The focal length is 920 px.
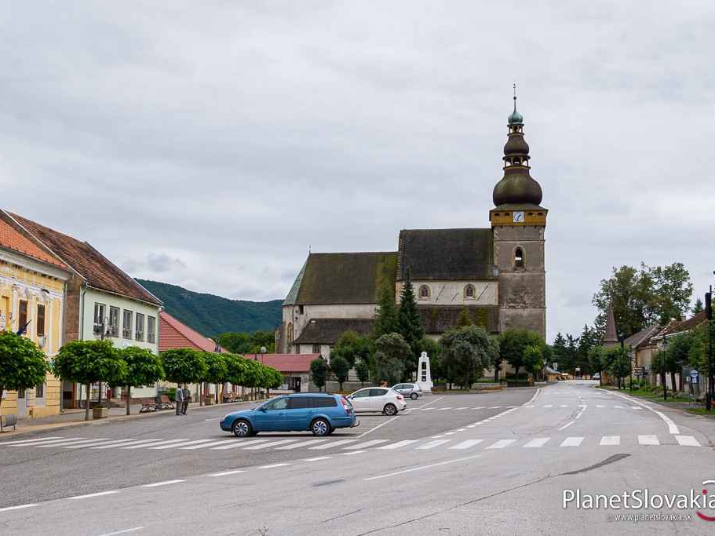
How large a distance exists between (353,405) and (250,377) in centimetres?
2103

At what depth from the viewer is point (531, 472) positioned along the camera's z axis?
17.0 meters

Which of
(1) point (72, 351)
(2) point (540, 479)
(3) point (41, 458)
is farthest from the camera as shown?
(1) point (72, 351)

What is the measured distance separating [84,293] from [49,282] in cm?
390

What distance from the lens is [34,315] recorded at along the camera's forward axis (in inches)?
1705

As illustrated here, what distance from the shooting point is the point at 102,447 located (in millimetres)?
25677

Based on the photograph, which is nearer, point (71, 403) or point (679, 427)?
point (679, 427)

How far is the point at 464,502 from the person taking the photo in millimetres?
12860

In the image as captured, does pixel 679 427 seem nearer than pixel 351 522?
No

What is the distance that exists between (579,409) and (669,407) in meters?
6.42

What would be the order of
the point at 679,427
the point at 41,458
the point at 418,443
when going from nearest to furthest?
the point at 41,458, the point at 418,443, the point at 679,427

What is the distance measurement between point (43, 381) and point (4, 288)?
8433 millimetres

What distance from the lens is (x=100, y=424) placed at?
1472 inches

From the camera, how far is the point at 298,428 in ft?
95.4

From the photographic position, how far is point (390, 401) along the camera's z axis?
44.5 metres

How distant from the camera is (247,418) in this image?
29.5 m

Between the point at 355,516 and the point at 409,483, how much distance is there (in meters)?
4.04

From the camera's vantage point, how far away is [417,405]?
55967mm

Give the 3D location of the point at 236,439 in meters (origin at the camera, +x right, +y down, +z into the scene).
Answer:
(-3.81, 5.39, 28.85)

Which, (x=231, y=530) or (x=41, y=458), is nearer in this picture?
(x=231, y=530)

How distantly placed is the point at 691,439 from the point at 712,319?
76.0ft

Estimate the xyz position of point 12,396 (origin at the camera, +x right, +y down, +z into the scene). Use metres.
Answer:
(-15.36, 5.73, 40.62)

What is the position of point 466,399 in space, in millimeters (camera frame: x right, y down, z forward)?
(7399, 8947, 62430)
